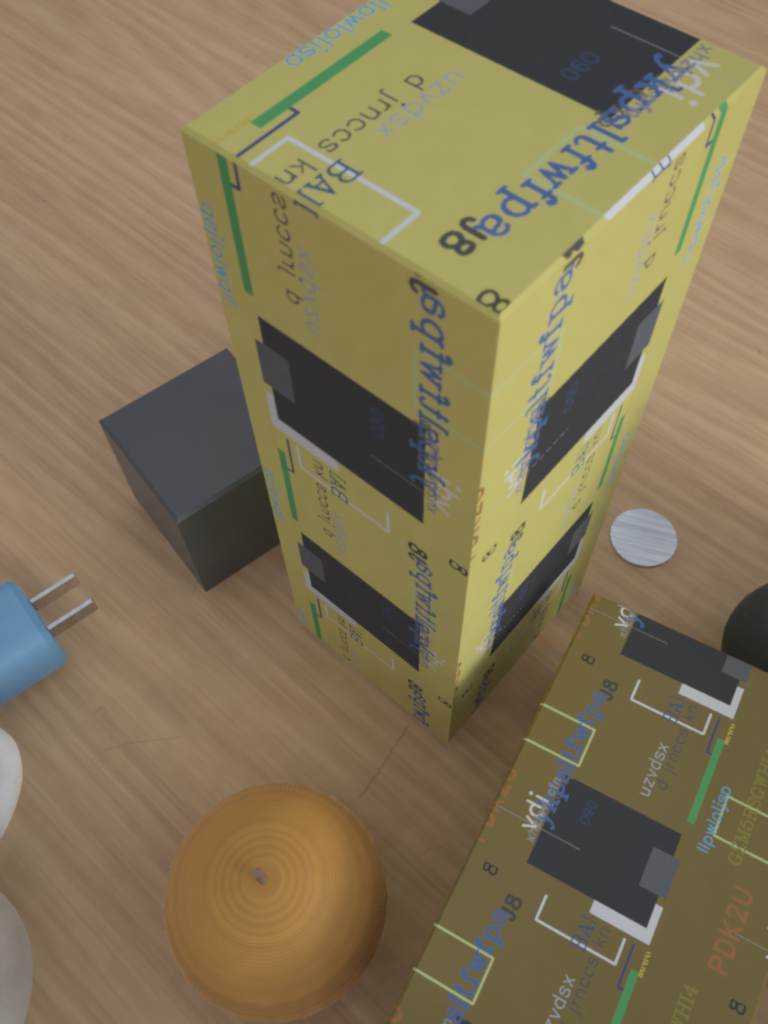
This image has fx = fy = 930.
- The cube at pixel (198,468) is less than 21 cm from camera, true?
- no
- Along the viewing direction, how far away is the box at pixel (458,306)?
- 13.7 cm from the camera.
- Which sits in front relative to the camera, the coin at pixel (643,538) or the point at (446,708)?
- the point at (446,708)
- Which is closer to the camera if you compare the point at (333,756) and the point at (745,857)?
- Going with the point at (745,857).
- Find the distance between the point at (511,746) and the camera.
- Roughly 30.6 cm.
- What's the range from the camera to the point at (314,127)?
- It's about 15.5 cm away.
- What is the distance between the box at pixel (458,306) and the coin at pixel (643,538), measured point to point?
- 22.6 cm or so.
